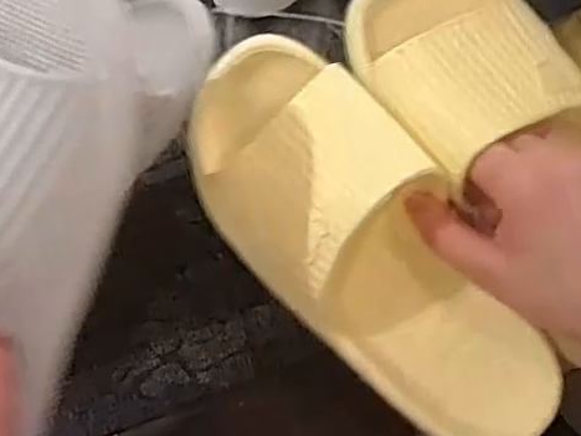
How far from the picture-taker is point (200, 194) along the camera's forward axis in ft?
1.301

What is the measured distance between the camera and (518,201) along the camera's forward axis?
33.9 cm

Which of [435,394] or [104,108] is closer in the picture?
[104,108]

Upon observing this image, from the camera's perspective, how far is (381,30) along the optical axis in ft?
1.323

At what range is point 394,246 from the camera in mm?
389

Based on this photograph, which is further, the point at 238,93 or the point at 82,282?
the point at 238,93

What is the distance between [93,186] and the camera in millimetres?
289

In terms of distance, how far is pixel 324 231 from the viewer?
34.9 centimetres

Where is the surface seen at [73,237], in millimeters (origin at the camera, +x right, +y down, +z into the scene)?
(-84, 8, 290)

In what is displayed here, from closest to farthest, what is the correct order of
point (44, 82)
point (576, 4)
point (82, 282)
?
point (44, 82) → point (82, 282) → point (576, 4)

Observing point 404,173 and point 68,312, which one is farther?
point 404,173

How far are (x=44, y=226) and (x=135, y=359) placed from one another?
0.221 m

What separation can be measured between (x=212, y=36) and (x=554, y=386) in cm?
26.1

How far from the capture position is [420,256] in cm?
39.0

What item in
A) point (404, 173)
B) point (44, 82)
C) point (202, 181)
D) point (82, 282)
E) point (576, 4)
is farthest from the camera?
point (576, 4)

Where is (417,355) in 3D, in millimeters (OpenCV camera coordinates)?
(67, 72, 384)

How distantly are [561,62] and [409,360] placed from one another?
0.572 feet

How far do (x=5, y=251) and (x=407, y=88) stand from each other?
20.9 centimetres

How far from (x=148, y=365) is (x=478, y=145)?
0.860ft

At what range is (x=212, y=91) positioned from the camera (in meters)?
0.396

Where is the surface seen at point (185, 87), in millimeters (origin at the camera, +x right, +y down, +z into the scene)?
(-58, -72, 403)

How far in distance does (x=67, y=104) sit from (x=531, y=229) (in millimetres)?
210
